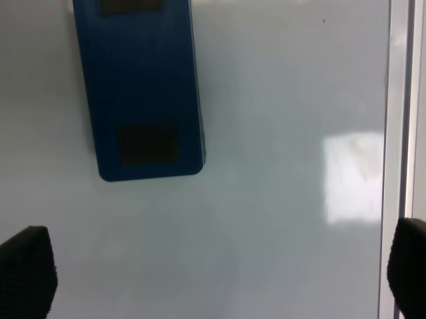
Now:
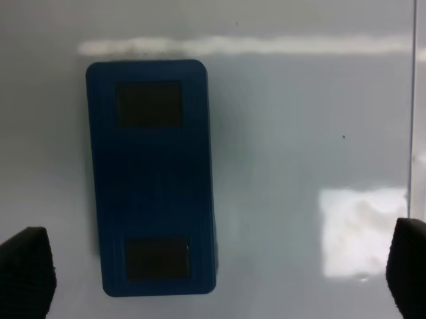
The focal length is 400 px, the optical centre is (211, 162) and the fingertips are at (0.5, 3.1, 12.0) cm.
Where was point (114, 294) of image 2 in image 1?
[110, 178]
